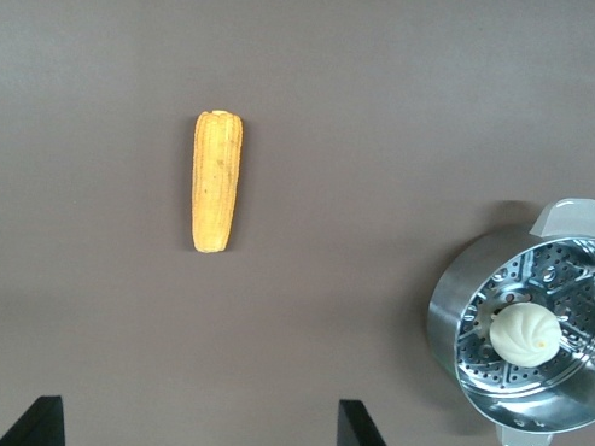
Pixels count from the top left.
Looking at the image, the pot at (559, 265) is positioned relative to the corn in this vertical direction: down.
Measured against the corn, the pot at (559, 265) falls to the right in the image.
